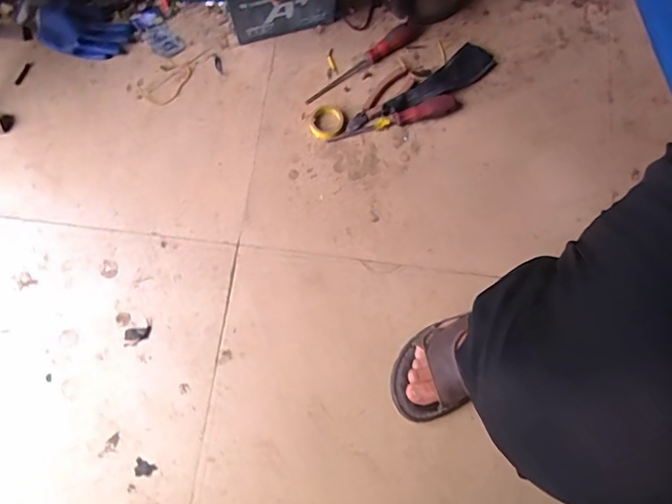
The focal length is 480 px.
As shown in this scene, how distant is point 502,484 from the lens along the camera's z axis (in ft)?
2.251

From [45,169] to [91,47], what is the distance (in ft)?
0.780

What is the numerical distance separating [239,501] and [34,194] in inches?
23.00

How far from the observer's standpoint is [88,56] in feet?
2.845

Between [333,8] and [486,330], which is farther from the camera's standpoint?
[333,8]

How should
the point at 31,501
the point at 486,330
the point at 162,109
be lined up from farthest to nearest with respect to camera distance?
1. the point at 162,109
2. the point at 31,501
3. the point at 486,330

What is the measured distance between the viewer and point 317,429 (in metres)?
0.702

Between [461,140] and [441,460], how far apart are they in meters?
0.518

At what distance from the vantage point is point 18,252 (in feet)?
2.524

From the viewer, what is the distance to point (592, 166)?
0.818 metres

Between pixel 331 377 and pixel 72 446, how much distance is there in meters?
0.382

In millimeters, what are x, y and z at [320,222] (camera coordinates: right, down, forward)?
(-25, -48, 786)

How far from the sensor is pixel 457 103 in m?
0.843

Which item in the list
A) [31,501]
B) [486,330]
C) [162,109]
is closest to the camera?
[486,330]

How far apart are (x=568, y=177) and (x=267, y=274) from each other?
1.727 ft

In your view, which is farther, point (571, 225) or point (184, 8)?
point (184, 8)

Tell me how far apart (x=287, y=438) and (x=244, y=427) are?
6.4 cm

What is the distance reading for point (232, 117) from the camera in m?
0.840

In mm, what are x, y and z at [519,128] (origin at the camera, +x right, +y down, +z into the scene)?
(319, -216, 843)

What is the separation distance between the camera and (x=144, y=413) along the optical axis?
710 mm

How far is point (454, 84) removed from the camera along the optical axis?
0.850m

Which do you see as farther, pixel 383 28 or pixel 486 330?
pixel 383 28

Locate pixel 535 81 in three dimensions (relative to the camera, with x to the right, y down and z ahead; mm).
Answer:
(361, -309, 877)
